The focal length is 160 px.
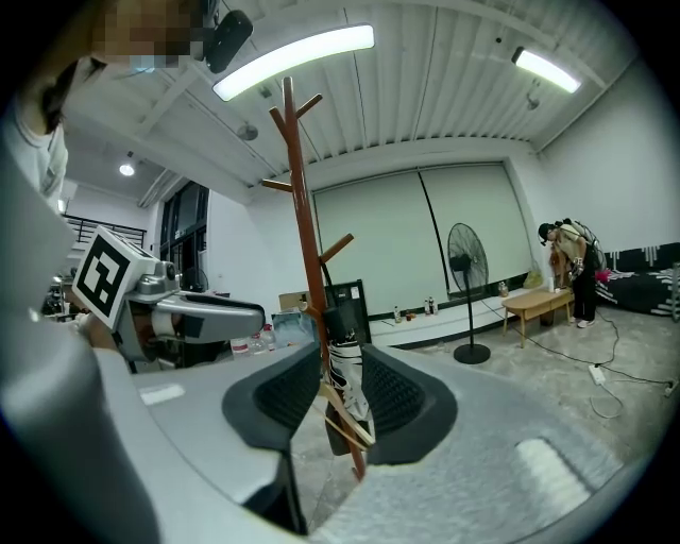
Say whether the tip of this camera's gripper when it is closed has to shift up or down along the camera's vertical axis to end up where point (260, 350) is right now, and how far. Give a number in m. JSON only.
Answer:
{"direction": "down", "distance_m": 0.859}

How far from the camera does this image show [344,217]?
2.335 metres

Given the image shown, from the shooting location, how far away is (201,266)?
3.281 metres

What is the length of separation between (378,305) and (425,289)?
68.2 cm

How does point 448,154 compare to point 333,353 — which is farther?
point 448,154

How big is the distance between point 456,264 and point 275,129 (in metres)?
2.488

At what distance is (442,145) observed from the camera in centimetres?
177.0

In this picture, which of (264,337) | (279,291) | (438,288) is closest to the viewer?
(264,337)

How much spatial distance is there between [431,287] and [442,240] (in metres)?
0.671

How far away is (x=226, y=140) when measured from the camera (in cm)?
136.9

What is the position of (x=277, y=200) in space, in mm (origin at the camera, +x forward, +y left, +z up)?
(2418, 1016, 1144)

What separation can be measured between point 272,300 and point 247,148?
7.149 ft

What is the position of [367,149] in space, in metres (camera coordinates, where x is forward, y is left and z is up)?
(2.015, -0.400, 1.772)

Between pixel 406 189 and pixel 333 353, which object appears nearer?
pixel 333 353

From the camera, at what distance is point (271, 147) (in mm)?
1705

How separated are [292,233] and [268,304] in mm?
1176

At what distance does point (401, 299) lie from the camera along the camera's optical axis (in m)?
2.103

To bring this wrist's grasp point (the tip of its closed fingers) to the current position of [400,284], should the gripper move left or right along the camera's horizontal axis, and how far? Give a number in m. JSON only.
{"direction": "right", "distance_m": 0.831}

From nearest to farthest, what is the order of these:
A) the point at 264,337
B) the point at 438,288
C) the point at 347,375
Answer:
the point at 347,375 < the point at 264,337 < the point at 438,288

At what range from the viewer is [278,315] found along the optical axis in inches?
67.79

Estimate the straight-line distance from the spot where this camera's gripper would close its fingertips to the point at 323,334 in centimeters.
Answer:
20.9

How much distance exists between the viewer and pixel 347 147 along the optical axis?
1933 millimetres

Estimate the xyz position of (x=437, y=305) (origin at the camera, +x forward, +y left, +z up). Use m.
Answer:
(1.975, -1.331, -0.486)

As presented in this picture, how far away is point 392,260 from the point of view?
215.2 cm

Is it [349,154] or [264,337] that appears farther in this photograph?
[349,154]

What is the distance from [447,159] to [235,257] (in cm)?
386.2

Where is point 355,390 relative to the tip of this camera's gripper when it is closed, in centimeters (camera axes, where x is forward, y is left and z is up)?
(15.7, -3.7, -17.7)
